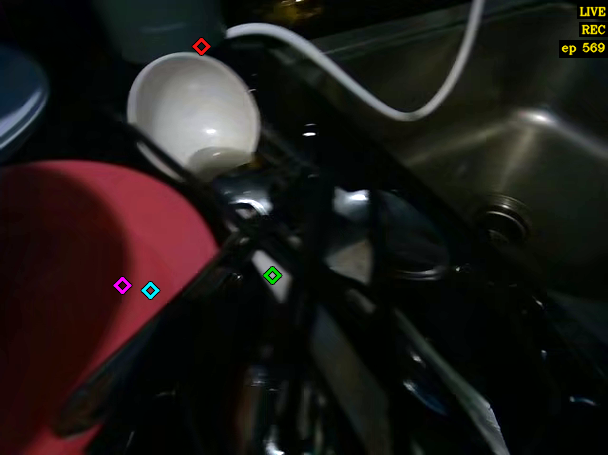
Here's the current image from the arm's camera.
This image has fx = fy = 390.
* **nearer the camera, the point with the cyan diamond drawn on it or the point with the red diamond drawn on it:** the point with the cyan diamond drawn on it
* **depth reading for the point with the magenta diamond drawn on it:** 18.3 cm
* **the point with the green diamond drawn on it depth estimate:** 17.2 cm
